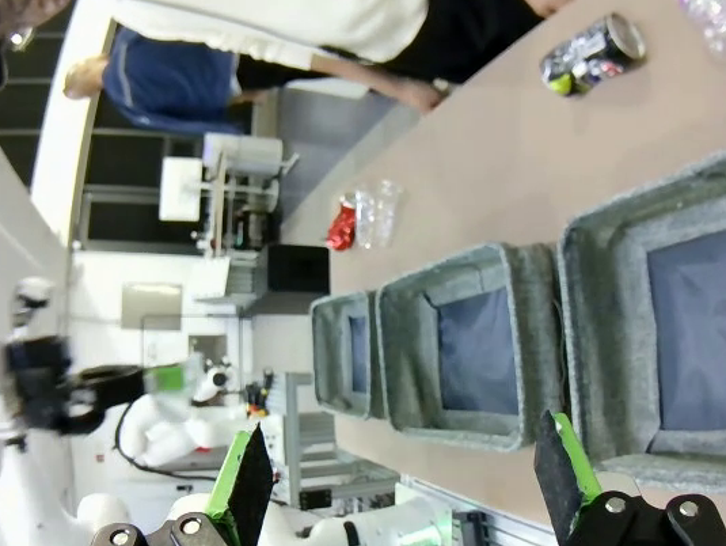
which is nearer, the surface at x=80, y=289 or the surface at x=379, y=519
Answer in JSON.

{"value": "surface at x=379, y=519"}

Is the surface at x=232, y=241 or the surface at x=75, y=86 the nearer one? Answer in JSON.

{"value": "surface at x=75, y=86"}

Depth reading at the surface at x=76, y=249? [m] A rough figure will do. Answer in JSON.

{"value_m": 5.2}

